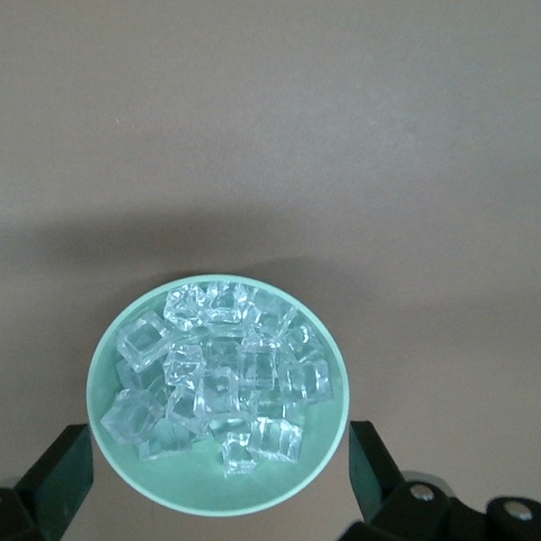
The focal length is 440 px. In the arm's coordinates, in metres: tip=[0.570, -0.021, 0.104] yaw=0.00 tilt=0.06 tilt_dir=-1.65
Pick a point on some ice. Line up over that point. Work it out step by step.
Ice: at (220, 378)
Going straight down, the gripper lands at: (228, 357)
Error right in the image ~ -0.005 m
Error up in the image ~ -0.012 m
Image right, in the arm's axes = (cos(yaw), sin(yaw)) = (cos(0.00), sin(0.00)) = (1.000, 0.000)
Image up, in the arm's axes = (-sin(yaw), cos(yaw)) = (0.000, 1.000)
Move = error right * image right + error up * image up = -0.005 * (1.000, 0.000) + (-0.012) * (0.000, 1.000) = (-0.005, -0.012) m
Target = tip + move = (0.570, -0.021) + (-0.005, -0.012) = (0.565, -0.033) m
Length of the move = sqrt((-0.005)**2 + (-0.012)**2) = 0.013 m
Already lined up (within 0.02 m)? 0.013 < 0.02, so yes
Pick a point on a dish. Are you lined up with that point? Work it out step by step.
Dish: at (213, 493)
Going straight down, the gripper lands at: (228, 357)
Error right in the image ~ -0.010 m
Error up in the image ~ -0.078 m
Image right, in the arm's axes = (cos(yaw), sin(yaw)) = (cos(0.00), sin(0.00)) = (1.000, 0.000)
Image up, in the arm's axes = (-sin(yaw), cos(yaw)) = (0.000, 1.000)
Move = error right * image right + error up * image up = -0.010 * (1.000, 0.000) + (-0.078) * (0.000, 1.000) = (-0.010, -0.078) m
Target = tip + move = (0.570, -0.021) + (-0.010, -0.078) = (0.560, -0.099) m
Length of the move = sqrt((-0.010)**2 + (-0.078)**2) = 0.079 m
Lined up (within 0.02 m)? 0.079 >= 0.02, so no
